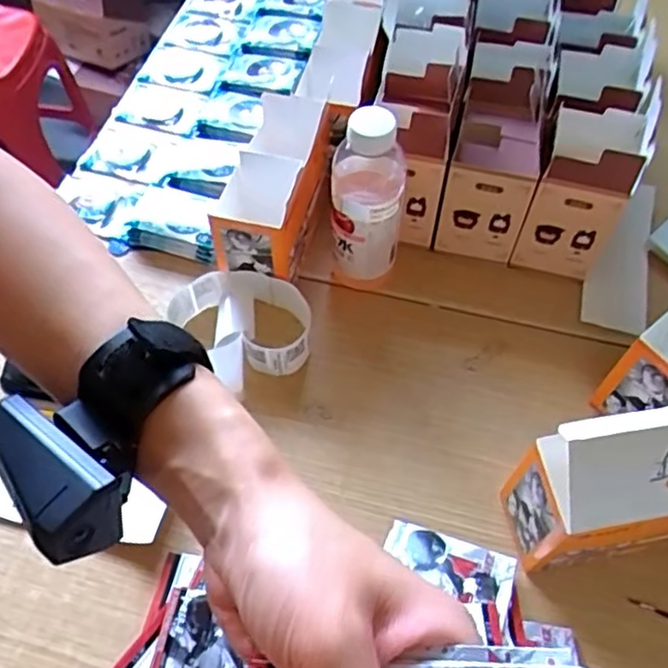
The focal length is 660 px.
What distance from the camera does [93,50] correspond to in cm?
177.0

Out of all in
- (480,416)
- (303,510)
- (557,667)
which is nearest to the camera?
(557,667)

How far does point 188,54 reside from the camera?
91.7 centimetres

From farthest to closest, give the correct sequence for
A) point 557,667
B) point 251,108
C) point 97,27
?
point 97,27
point 251,108
point 557,667

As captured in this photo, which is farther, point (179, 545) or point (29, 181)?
point (179, 545)

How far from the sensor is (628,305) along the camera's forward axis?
0.77m

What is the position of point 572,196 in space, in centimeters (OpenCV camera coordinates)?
(22.4, -12.9, 62.2)

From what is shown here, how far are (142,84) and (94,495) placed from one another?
0.77 metres

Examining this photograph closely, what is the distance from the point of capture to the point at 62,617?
522 millimetres

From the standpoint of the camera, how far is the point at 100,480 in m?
0.24

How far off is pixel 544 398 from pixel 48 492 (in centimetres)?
50.1

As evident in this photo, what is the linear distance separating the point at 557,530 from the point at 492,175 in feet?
1.08

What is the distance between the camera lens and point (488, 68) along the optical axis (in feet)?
2.34

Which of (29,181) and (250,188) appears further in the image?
(250,188)

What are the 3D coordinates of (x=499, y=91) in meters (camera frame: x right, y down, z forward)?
(0.168, -0.246, 0.670)

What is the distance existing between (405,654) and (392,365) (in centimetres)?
44.5

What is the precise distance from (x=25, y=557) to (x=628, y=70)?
719 millimetres

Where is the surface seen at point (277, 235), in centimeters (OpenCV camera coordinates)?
(-5.1, -8.9, 59.6)

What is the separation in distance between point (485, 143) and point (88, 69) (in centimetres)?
152.1

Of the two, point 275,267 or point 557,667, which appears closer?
point 557,667

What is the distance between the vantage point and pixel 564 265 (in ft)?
2.28

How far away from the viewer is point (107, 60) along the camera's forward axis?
180.2 centimetres

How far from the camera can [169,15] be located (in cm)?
179.4
